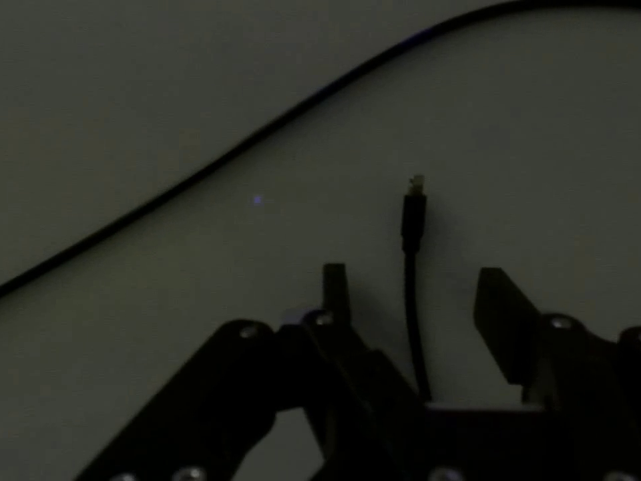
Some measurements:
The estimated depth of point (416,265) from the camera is 7.0 inches.
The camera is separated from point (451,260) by 7.0 inches.
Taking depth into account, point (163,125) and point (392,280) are 3.9 inches apart.
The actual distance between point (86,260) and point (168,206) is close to 1.4 inches.
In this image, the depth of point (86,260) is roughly 7.0 inches.
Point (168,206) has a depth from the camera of 6.9 inches.
